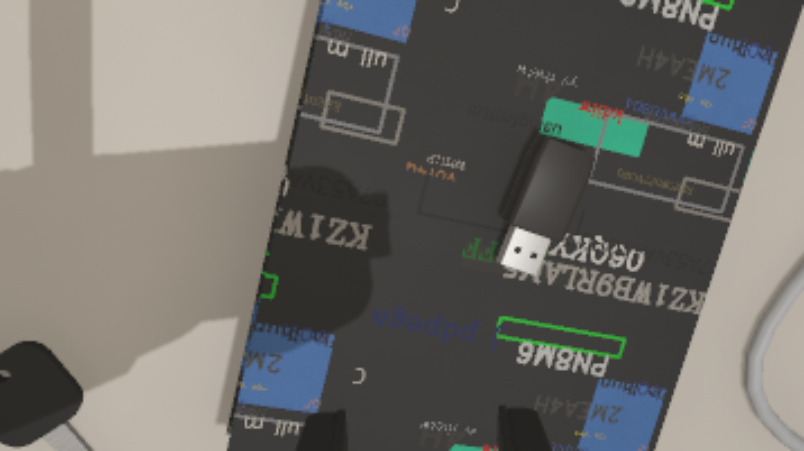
Q: left or right of the gripper, the plug? Reply in plain English.
A: With the gripper as reference, the plug sits to the right.
Q: left or right of the gripper, the key? Reply in plain English.
A: With the gripper as reference, the key sits to the left.
Q: Up or down, in the image from the gripper's camera, to point the fingers at the book? Reply in plain English.
A: Aiming the end effector at the book requires, in the camera image, a move up.
Q: How far should I advance the hand so its fingertips are level with the plug? (in m) Round it. Reply in plain English.
A: The plug lies ahead of the gripper tips, along the gripper axis, by 0.09 metres.
